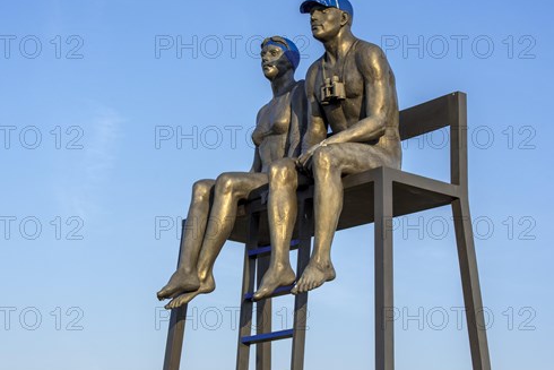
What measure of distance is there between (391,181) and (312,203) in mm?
628

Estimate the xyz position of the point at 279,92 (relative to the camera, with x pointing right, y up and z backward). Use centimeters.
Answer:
(2, 74, -945)

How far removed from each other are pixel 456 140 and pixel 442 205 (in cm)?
50

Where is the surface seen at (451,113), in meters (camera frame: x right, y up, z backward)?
(1.30, 0.53, -8.83)

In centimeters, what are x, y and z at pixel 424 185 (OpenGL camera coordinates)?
(103, 0, -828)

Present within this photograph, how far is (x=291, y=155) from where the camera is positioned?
894cm

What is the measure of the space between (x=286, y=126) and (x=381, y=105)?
1.11 m

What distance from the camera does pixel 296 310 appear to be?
7.85 metres

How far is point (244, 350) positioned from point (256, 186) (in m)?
1.18

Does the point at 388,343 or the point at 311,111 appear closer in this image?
the point at 388,343

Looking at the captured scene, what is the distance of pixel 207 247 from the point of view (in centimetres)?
849

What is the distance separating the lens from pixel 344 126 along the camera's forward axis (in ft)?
28.2

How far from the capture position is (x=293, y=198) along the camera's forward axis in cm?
818

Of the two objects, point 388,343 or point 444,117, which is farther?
point 444,117

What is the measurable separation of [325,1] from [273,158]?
4.37ft

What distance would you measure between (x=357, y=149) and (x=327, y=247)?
752 mm

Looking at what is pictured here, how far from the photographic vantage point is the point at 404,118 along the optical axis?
914cm

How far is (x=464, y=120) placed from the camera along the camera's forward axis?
880cm

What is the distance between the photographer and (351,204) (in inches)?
336

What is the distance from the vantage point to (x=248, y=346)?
8.52 metres
